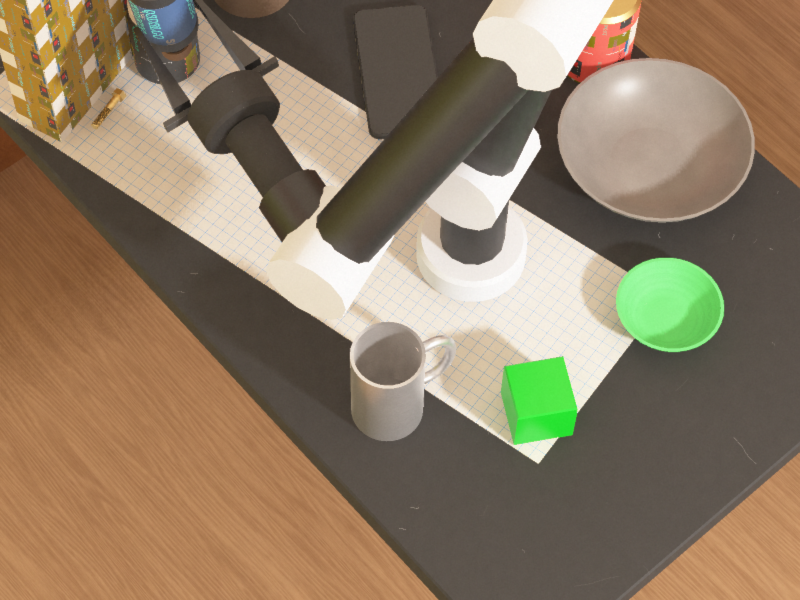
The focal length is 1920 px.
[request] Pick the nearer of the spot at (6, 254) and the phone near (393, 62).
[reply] the phone near (393, 62)
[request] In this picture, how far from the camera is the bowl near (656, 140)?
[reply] 1.9 metres
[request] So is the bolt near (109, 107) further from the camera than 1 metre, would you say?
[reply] yes
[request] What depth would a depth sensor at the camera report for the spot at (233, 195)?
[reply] 1.9 metres
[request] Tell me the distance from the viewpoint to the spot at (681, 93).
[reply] 1.9 metres
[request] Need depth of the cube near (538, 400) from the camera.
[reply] 1.7 metres
